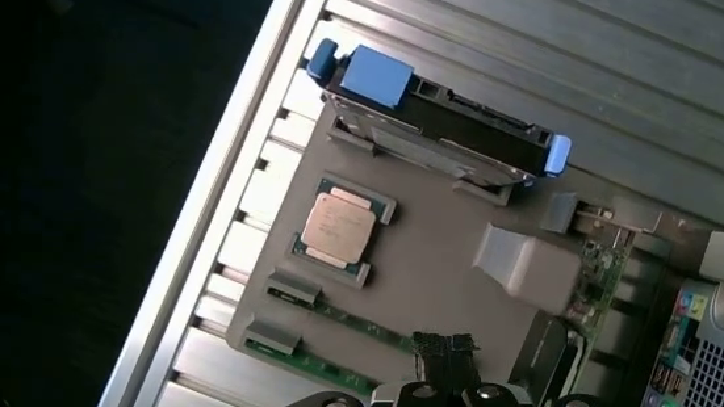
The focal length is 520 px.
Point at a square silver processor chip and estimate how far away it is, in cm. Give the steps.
Pixel: (339, 226)
Edges: (309, 215), (368, 240)
Apparent size = sqrt((368 - 309)^2 + (240 - 215)^2) = 64 px
True size: about 4.4 cm
Depth = focal length * true size / apparent size = 520 * 4.4 / 64 = 35.8 cm
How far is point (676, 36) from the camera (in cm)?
40.1
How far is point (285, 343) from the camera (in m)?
0.339
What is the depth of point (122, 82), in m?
1.214
